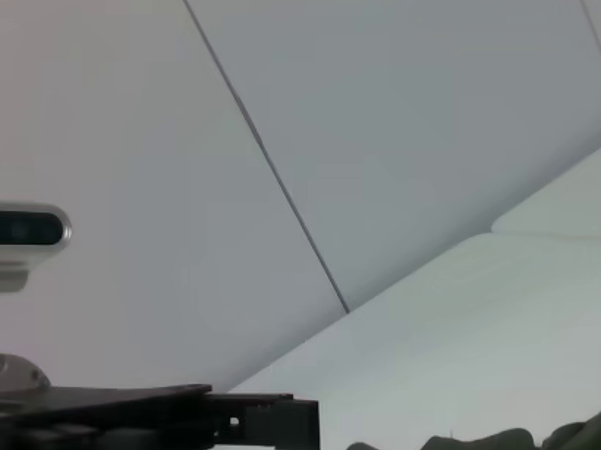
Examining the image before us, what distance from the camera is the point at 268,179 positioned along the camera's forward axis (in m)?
0.863

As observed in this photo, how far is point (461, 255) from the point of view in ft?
2.801

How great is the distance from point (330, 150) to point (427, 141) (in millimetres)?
110

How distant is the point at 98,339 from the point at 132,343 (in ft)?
0.098

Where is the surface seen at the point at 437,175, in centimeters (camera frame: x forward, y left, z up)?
(92.8, -14.4, 5.3)

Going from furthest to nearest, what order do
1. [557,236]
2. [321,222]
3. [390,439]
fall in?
[321,222] > [557,236] > [390,439]

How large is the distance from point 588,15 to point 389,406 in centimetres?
57.0

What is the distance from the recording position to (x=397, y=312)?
0.792 meters

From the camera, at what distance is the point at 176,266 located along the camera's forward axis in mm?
832

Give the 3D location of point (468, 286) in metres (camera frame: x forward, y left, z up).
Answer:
(0.763, -0.146, -0.054)

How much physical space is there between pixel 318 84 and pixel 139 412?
540 millimetres

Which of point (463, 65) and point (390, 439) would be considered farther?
point (463, 65)

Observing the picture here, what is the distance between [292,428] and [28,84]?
0.474m

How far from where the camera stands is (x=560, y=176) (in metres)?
0.923

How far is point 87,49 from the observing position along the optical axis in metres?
0.789

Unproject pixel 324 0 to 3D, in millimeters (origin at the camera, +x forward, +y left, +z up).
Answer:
(869, -24, 219)

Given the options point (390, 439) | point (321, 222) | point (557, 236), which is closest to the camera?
point (390, 439)

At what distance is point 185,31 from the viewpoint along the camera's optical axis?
2.695 feet

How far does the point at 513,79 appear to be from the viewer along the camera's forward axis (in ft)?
3.119

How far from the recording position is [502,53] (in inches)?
37.12

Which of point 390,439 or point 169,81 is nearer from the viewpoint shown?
point 390,439

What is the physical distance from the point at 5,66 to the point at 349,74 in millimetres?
316
